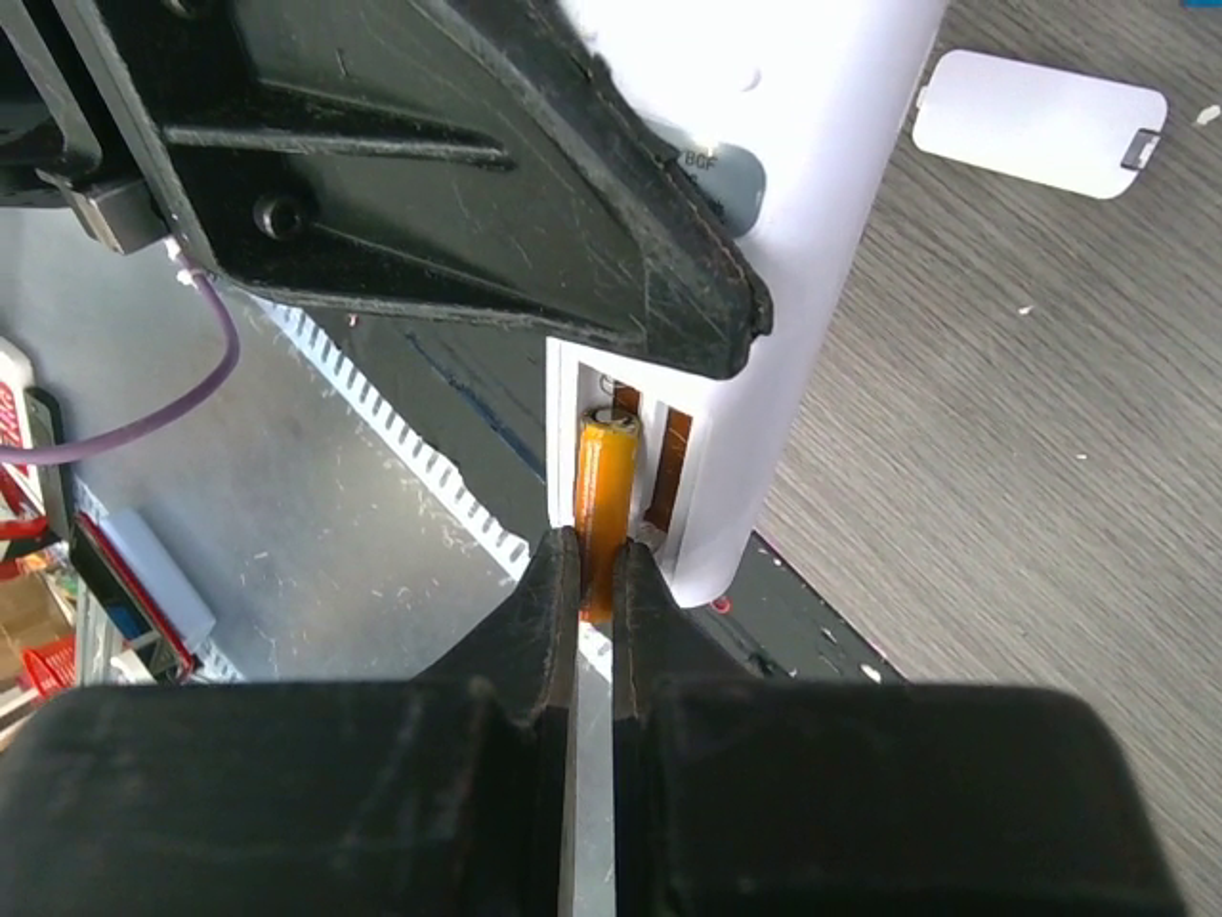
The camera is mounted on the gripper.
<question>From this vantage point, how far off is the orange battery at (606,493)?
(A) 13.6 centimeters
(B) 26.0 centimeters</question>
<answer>A</answer>
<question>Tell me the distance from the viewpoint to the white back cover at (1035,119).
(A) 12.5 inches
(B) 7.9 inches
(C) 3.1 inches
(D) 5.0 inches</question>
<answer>B</answer>
